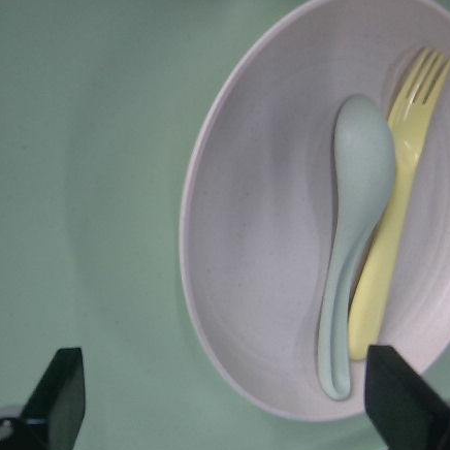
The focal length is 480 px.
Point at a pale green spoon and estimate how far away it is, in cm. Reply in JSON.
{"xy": [364, 163], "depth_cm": 21.8}
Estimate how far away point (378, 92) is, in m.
0.234
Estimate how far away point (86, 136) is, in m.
0.181
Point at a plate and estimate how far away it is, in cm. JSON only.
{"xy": [259, 194], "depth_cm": 21.5}
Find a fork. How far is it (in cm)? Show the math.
Position in the image: (409, 120)
Edge pixels: (349, 353), (430, 49)
Apparent size = √((430 − 349)² + (353 − 49)²) = 315 px
Actual size ≈ 15.6 cm
Distance from the camera = focal length × actual size ÷ apparent size = 480 × 15.6 ÷ 315 = 23.8 cm
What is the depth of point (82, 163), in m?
0.182
